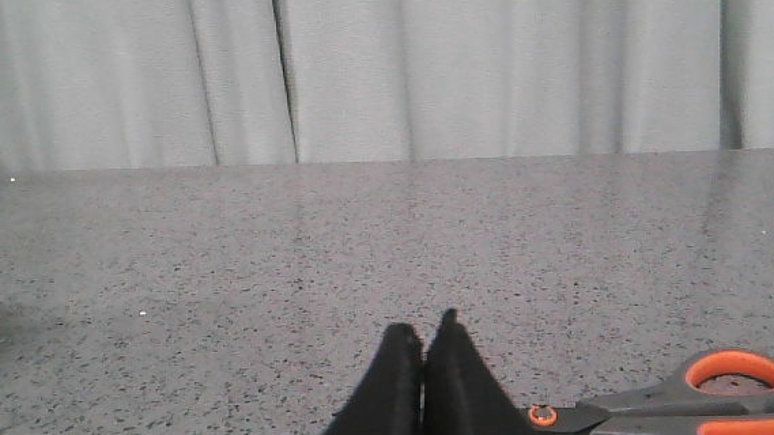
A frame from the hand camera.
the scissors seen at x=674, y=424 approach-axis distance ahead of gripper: 0.103 meters
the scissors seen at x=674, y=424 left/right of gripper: right
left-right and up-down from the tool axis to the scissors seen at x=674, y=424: right 0.093 meters / down 0.100 meters
